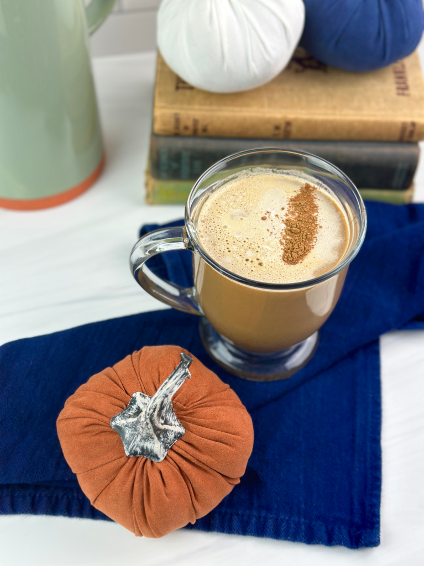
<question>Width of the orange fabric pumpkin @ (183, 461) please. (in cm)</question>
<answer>I'd put it at 9.9 centimetres.</answer>
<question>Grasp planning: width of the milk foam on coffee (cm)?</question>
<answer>It's about 8.5 centimetres across.</answer>
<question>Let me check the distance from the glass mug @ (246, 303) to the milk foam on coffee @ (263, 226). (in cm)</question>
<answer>That's roughly 4.9 centimetres.</answer>
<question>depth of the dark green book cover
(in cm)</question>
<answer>I'd say 58.0 centimetres.</answer>
